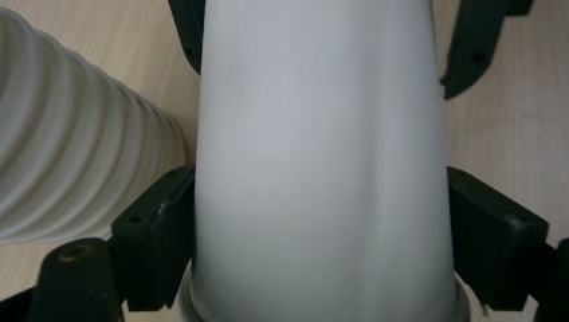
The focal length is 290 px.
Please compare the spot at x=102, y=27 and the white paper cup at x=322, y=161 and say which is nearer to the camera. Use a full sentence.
Between the spot at x=102, y=27 and the white paper cup at x=322, y=161, the one closer to the camera is the white paper cup at x=322, y=161.
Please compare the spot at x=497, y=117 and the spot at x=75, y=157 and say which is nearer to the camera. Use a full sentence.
Between the spot at x=497, y=117 and the spot at x=75, y=157, the one closer to the camera is the spot at x=75, y=157.
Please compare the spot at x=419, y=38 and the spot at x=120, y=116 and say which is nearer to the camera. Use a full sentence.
Between the spot at x=419, y=38 and the spot at x=120, y=116, the one closer to the camera is the spot at x=419, y=38.
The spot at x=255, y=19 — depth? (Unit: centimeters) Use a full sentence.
The spot at x=255, y=19 appears at a camera distance of 6.0 centimetres.
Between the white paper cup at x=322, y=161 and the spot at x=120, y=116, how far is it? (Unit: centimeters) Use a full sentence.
The distance separating the spot at x=120, y=116 and the white paper cup at x=322, y=161 is roughly 10.7 centimetres.
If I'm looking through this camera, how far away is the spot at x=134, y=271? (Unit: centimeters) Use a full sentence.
The distance between the lens and the spot at x=134, y=271 is 6.6 centimetres.
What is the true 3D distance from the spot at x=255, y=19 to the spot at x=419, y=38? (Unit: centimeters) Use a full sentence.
As the crow flies, the spot at x=255, y=19 to the spot at x=419, y=38 is 3.5 centimetres.
